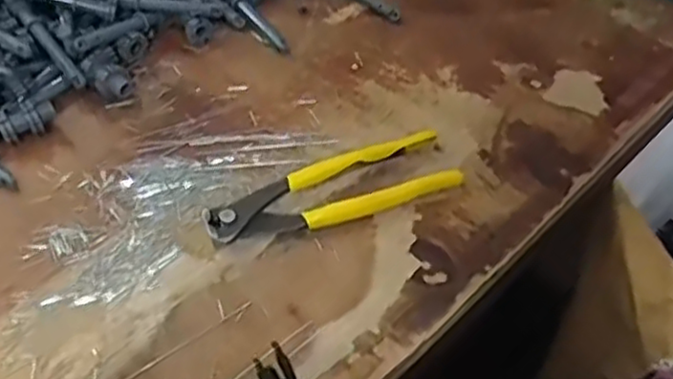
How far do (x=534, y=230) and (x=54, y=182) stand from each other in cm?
31.5

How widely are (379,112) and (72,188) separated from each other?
216 millimetres

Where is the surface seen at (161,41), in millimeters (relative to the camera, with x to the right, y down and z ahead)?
(-139, -117, 564)

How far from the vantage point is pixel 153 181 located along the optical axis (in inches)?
18.61

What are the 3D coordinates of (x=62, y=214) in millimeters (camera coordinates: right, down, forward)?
(-175, 16, 454)

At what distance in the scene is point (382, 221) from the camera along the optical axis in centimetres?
45.1

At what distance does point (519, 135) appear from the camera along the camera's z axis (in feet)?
1.646

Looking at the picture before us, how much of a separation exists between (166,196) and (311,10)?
222 mm

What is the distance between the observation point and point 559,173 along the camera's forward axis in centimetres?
47.6

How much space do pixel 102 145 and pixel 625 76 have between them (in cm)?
39.6

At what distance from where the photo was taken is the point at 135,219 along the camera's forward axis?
1.486ft

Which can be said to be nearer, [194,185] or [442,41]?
[194,185]

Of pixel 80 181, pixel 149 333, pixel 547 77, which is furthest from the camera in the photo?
pixel 547 77

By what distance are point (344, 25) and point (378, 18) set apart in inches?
1.10

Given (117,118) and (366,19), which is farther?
(366,19)

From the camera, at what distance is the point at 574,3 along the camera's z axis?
58.6 cm

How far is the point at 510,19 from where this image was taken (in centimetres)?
58.9

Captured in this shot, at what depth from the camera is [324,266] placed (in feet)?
1.411

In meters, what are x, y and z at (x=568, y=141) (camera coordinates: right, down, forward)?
(0.163, -0.034, 0.502)

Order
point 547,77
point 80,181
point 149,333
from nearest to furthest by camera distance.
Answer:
point 149,333 < point 80,181 < point 547,77

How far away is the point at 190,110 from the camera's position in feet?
1.694

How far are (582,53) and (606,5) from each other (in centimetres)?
6.5

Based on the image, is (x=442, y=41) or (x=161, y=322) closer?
(x=161, y=322)
